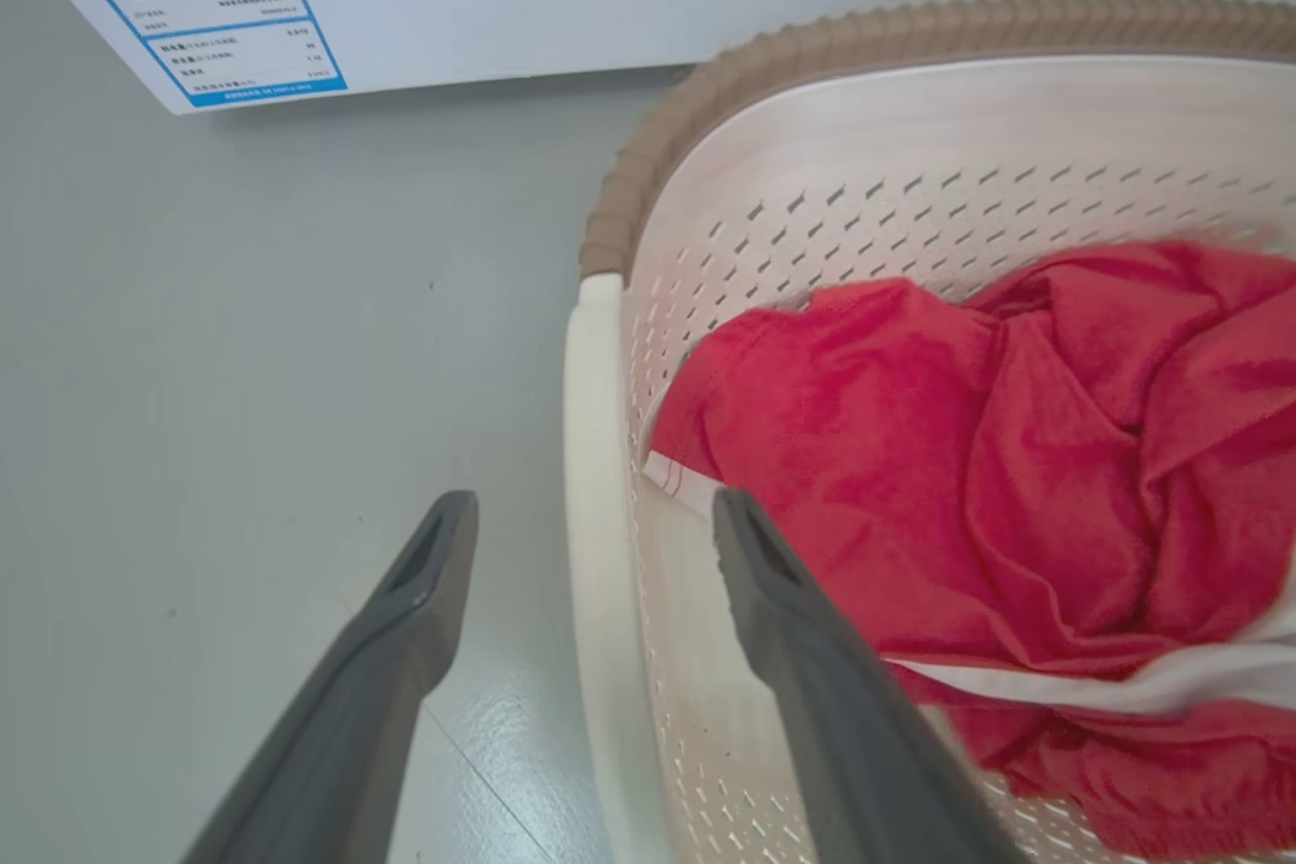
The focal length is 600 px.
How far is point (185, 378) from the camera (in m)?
0.252
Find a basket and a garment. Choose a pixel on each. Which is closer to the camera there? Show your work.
Basket: pixel (923, 143), depth: about 16.3 cm
Garment: pixel (1041, 462), depth: about 20.5 cm
Depths: 16.3 < 20.5
Closer to the camera: basket
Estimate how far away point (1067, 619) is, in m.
0.198
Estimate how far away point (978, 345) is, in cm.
22.3
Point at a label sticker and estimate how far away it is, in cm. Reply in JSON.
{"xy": [239, 50], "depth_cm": 23.2}
